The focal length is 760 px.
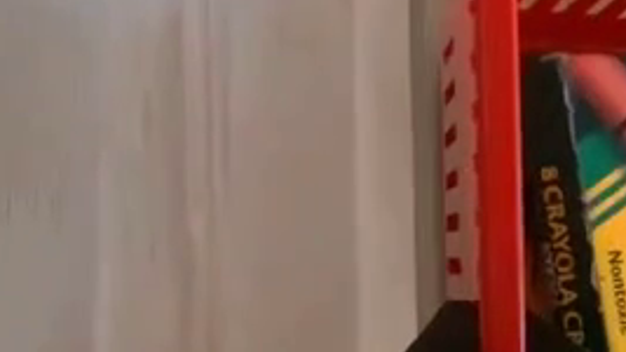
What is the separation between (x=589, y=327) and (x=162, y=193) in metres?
0.19

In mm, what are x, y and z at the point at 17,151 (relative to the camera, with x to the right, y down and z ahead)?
(-98, -8, 276)

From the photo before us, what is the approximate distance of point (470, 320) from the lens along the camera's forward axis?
0.09m

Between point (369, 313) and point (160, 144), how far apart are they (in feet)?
0.32

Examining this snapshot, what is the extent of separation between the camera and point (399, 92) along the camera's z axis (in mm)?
301

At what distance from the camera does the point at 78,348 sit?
26.6cm

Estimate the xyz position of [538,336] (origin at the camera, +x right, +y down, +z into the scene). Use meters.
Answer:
(0.027, 0.019, 0.087)

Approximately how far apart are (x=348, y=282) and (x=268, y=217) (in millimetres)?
38

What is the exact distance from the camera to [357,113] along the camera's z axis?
0.30 metres

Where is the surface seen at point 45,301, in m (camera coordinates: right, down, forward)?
(-0.087, 0.042, 0.268)

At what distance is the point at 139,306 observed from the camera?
0.27 meters

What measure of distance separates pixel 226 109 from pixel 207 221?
4.2cm

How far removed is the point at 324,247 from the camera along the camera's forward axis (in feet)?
0.93

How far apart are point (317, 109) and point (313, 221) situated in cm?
4.3

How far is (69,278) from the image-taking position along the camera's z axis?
0.27 meters

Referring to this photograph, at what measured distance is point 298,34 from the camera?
0.30 meters

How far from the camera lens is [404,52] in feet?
1.00
